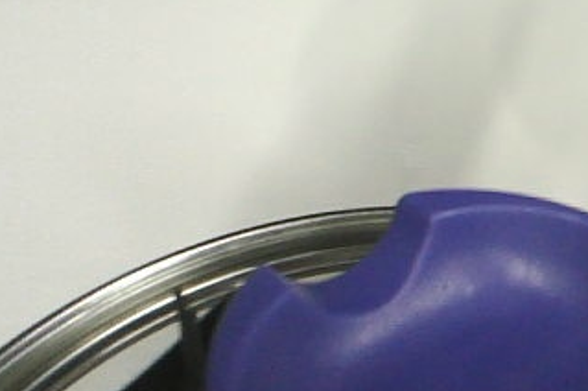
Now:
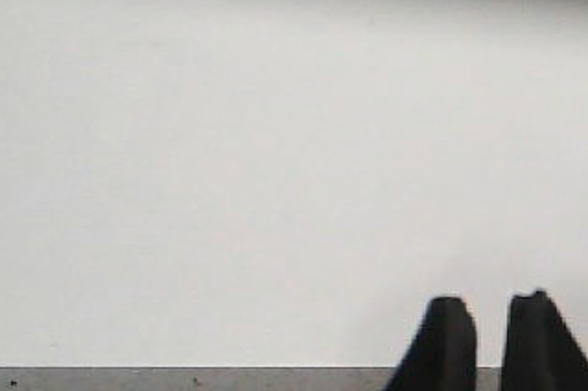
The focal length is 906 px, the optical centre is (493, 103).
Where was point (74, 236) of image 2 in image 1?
out of view
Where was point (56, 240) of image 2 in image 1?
out of view
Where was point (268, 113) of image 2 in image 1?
out of view
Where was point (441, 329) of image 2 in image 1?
on the gripper
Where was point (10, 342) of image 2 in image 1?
out of view
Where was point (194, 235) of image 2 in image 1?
out of view
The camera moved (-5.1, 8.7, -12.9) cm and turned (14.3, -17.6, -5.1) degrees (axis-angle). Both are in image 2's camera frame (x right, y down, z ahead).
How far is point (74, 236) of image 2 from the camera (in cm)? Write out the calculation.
In image 1: out of view, so can't triangulate
Depth by eye: about 54.8 cm
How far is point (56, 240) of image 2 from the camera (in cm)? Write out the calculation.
In image 1: out of view, so can't triangulate
Depth by eye: about 54.6 cm
